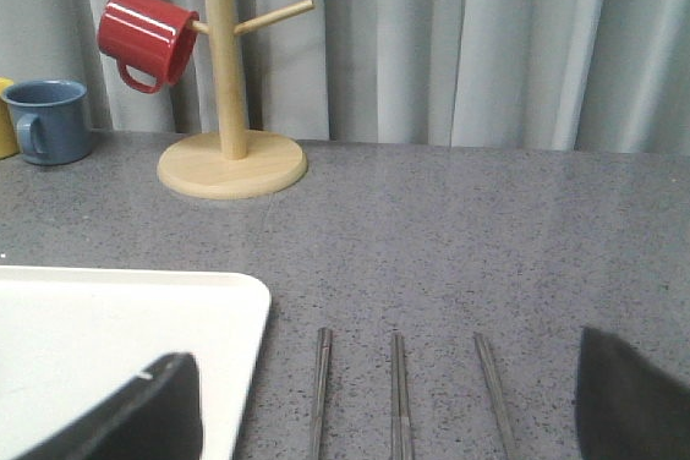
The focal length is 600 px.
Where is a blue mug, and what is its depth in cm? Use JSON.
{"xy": [47, 107], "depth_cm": 58.0}
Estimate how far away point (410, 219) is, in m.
0.551
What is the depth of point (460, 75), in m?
0.672
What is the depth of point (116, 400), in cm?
9.3
